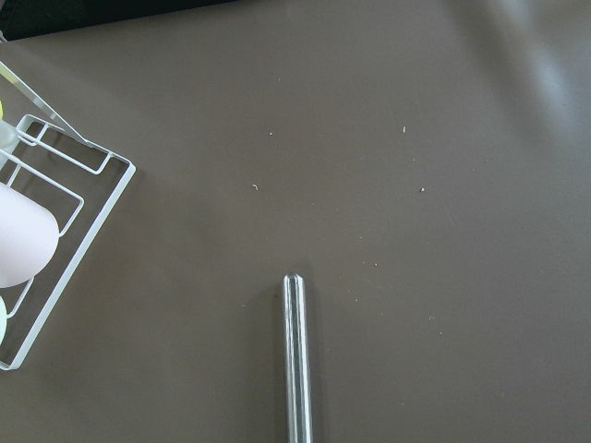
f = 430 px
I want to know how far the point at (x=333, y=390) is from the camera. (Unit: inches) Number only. 16.0
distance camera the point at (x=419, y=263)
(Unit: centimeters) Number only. 43.9
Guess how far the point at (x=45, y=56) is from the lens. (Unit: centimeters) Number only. 48.6
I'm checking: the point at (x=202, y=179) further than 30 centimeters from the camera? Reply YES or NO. YES
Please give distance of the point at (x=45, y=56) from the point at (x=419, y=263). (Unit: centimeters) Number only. 47.3
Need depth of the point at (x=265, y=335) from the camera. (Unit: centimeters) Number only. 41.6
